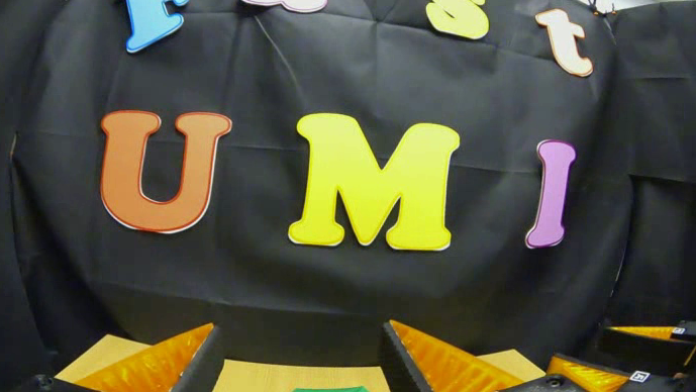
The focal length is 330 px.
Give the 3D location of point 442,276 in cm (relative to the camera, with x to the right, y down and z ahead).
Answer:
(20.6, 19.2, 65.2)

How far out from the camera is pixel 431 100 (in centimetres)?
65.3

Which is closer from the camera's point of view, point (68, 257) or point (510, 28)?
point (68, 257)

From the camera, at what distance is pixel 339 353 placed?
619mm

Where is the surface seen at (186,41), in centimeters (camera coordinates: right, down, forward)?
(-34.8, -39.5, 57.8)

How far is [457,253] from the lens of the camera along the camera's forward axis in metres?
0.659

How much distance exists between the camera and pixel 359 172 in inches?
24.60

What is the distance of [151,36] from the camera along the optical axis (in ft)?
1.840

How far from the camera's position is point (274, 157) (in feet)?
1.982

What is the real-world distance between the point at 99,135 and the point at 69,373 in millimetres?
578

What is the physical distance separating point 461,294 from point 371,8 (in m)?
0.763

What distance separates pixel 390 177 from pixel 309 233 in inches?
7.93

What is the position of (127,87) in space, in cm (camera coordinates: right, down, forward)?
(-47.8, -27.9, 55.6)

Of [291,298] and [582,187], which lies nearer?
[291,298]

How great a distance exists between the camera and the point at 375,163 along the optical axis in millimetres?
630

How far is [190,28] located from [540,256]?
40.35 inches

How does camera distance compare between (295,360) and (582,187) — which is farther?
(582,187)

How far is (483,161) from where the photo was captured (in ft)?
2.189

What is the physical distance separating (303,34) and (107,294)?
30.71 inches

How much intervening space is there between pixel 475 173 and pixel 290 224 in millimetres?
409

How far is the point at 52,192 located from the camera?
481 mm
